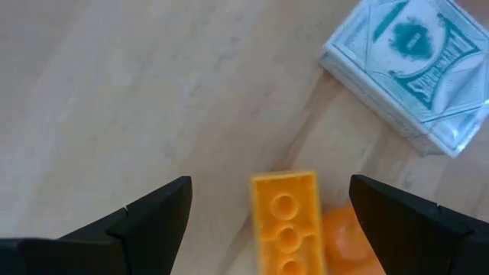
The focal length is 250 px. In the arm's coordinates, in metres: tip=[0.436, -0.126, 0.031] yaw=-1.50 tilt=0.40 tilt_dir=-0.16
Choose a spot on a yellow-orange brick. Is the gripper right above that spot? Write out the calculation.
Yellow-orange brick: pixel (286, 221)
Going straight down, the gripper lands at: (265, 180)
Offset right in the picture ≈ 0.012 m
Offset up in the picture ≈ -0.021 m
Picture right, in the arm's axes = (cos(yaw), sin(yaw)) = (cos(-1.50), sin(-1.50)) = (0.071, -0.997)
Picture up, in the arm's axes = (-sin(yaw), cos(yaw)) = (0.997, 0.071)
Move = offset right · picture right + offset up · picture up = 0.012 · (0.071, -0.997) + (-0.021) · (0.997, 0.071) = (-0.020, -0.013) m
New position = tip + move = (0.436, -0.126) + (-0.020, -0.013) = (0.416, -0.139) m
Length of the move = √((-0.020)² + (-0.013)²) = 0.024 m
Lined up (within 0.02 m)? 0.024 ≥ 0.02, so no
